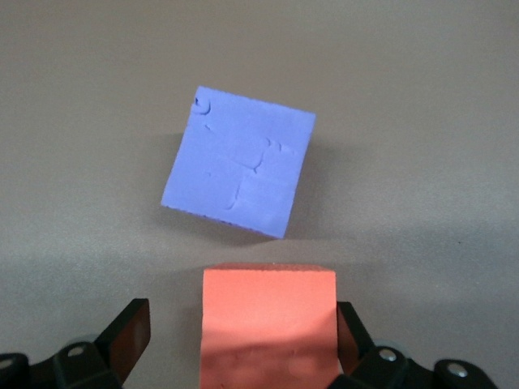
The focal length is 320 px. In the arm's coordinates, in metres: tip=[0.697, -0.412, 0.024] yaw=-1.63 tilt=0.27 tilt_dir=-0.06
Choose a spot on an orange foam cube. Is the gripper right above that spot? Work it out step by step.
Orange foam cube: pixel (269, 324)
Spot straight below the gripper: (242, 316)
Offset right in the image ≈ 0.014 m
Offset up in the image ≈ 0.002 m
Image right, in the arm's axes = (cos(yaw), sin(yaw)) = (cos(-1.63), sin(-1.63)) = (-0.059, -0.998)
Image up, in the arm's axes = (-sin(yaw), cos(yaw)) = (0.998, -0.059)
Move = offset right · image right + offset up · image up = 0.014 · (-0.059, -0.998) + 0.002 · (0.998, -0.059) = (0.001, -0.014) m
Goal = tip + move = (0.697, -0.412) + (0.001, -0.014) = (0.698, -0.426) m
Distance to move = √(0.001² + (-0.014)²) = 0.014 m
Lined up (within 0.02 m)? 0.014 < 0.02, so yes
